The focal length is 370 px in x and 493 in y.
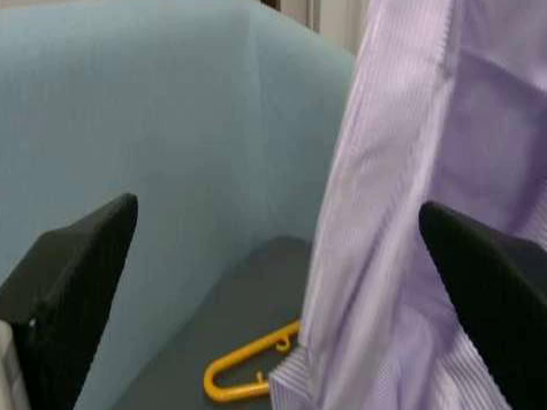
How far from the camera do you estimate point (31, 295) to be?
0.254 feet

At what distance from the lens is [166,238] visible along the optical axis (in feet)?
1.75

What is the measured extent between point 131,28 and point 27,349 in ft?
1.57

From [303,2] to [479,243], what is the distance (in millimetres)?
1197

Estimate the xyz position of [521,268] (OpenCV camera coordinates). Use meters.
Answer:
(0.059, 0.011, 0.093)

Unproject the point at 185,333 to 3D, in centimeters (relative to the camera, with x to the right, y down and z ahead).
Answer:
(-13.4, 14.6, 56.1)

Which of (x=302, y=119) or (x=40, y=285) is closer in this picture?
(x=40, y=285)

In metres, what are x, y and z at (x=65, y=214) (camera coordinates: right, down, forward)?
(-0.229, 0.008, 0.395)

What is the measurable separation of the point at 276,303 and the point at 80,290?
513mm

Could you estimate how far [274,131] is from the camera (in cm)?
71.9

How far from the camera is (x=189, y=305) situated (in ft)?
1.93

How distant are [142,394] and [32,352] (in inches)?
17.80

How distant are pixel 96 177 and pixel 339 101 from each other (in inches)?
16.17

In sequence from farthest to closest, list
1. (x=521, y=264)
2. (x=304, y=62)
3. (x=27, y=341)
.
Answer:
(x=304, y=62), (x=521, y=264), (x=27, y=341)

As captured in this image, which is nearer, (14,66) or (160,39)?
(14,66)

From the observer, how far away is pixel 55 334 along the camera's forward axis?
0.08 m

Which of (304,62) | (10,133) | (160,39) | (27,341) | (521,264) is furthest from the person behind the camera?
(304,62)

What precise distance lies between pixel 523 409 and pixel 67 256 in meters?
0.11

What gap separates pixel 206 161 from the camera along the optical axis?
23.82 inches

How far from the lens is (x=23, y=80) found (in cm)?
35.5

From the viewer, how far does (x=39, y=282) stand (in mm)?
80

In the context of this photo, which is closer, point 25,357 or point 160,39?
point 25,357

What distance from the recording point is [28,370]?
0.07m
